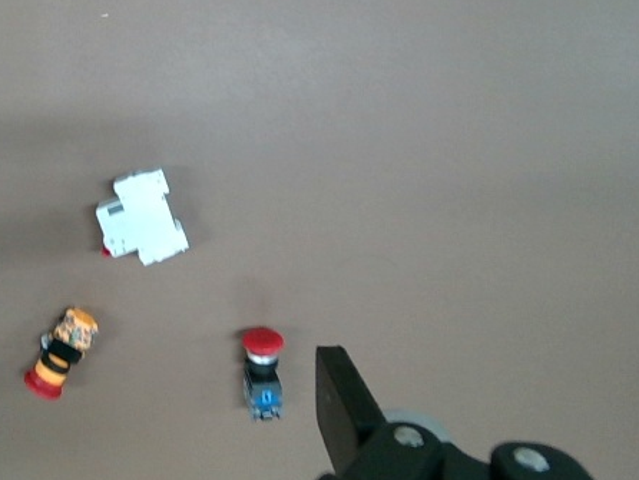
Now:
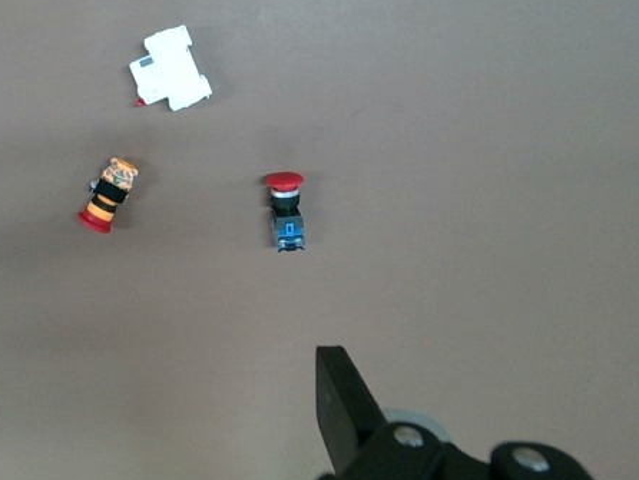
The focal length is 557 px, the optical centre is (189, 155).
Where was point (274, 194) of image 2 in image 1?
[250, 356]
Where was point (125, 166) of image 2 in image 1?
[83, 322]
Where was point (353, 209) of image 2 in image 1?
hidden
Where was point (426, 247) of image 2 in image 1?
[407, 407]
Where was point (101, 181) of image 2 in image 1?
[54, 340]
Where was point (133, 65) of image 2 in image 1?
[101, 211]
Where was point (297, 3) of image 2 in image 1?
[283, 146]
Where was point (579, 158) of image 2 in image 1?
[562, 316]
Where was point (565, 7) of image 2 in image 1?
[552, 164]
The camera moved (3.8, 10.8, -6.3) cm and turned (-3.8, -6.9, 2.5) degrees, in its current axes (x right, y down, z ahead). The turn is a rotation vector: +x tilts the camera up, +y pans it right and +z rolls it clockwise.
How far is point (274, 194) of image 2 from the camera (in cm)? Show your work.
In image 1: (250, 356)
Lens distortion: small
With the camera's turn undone = (250, 356) rotated by (3.8, 6.9, -2.5) degrees = (325, 315)
Shift in y = 315 - 194 = 121 px
Pixels from centre = 315 - 155 = 160 px
Depth = (focal length × move down - pixels from centre × move ahead) / shift = (557 × 10.8 - 160 × (-6.3)) / 121 = (6015.6 - (-1008)) / 121 = 7023.6 / 121 = 58.0 cm
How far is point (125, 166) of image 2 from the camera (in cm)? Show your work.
In image 1: (83, 322)
Lens distortion: small
With the camera's turn undone = (83, 322) rotated by (3.8, 6.9, -2.5) degrees = (159, 283)
Shift in y = 283 - 166 = 117 px
Pixels from centre = 283 - 155 = 128 px
Depth = (focal length × move down - pixels from centre × move ahead) / shift = (557 × 10.8 - 128 × (-6.3)) / 117 = (6015.6 - (-806.4)) / 117 = 6822 / 117 = 58.3 cm
